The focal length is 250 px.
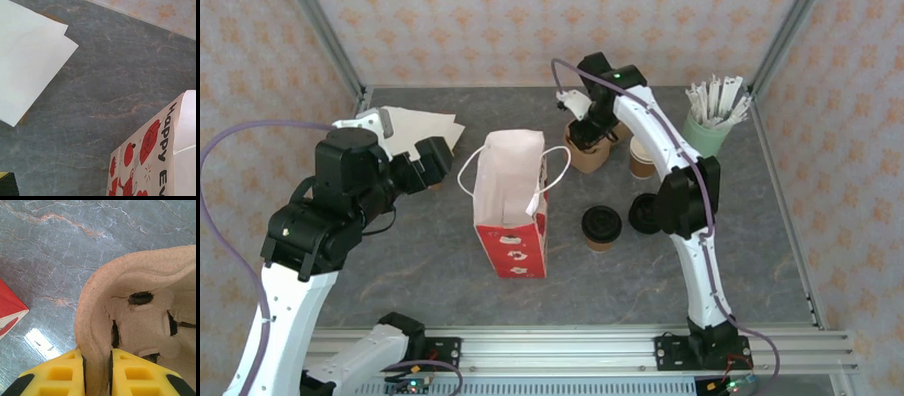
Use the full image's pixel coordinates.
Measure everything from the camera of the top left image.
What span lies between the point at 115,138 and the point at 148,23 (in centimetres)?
35.3

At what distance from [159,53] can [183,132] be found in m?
0.44

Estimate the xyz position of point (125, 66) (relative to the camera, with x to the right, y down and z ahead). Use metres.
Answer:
(0.066, -0.074, 0.587)

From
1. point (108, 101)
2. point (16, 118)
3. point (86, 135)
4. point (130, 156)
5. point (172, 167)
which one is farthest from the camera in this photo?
point (108, 101)

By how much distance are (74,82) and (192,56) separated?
1.157ft

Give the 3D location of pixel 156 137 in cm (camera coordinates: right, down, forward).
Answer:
(6.6, 4.5, 27.5)

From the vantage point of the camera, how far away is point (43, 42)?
1.580 feet

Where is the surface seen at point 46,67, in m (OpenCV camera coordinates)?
(-0.089, -0.055, 0.458)

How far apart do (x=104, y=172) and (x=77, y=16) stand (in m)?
0.37

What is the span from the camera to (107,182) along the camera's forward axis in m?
0.46

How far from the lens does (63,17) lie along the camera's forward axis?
0.60m

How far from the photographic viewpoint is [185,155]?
0.23m

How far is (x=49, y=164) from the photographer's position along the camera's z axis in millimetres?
446

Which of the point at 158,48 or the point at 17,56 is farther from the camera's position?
the point at 158,48

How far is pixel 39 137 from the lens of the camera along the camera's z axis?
463 mm

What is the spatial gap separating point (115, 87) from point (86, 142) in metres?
0.14

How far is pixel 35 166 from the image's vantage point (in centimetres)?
43.9

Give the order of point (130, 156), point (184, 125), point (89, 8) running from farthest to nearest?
point (89, 8), point (130, 156), point (184, 125)

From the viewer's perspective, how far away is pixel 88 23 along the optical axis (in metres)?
0.61

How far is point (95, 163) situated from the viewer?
1.530ft

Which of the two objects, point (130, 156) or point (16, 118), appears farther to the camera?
point (16, 118)

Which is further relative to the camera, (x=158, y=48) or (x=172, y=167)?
(x=158, y=48)

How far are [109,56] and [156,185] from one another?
39.4cm
